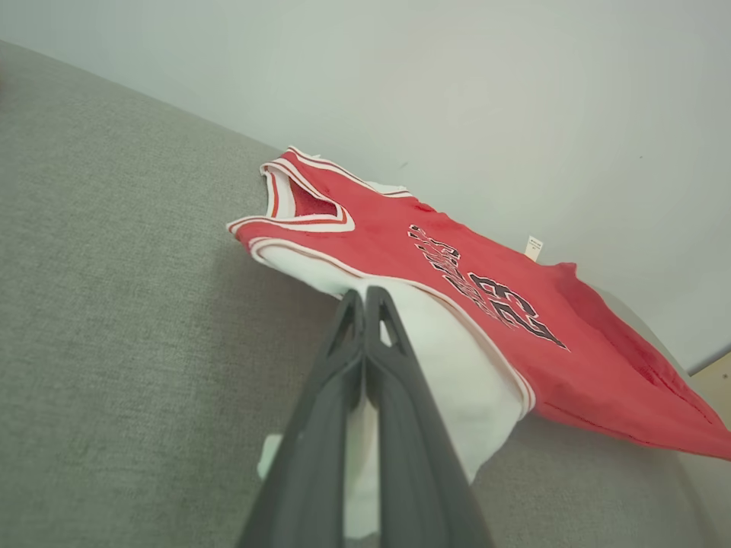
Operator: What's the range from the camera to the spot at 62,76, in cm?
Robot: 30.8 centimeters
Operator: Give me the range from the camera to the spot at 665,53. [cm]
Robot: 55.9 centimeters
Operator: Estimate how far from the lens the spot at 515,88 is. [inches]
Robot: 22.1 inches
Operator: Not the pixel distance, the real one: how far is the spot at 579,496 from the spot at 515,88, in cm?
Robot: 54.1 centimeters
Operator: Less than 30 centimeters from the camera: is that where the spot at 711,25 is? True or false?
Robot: False
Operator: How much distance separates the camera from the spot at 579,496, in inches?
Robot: 9.6 inches
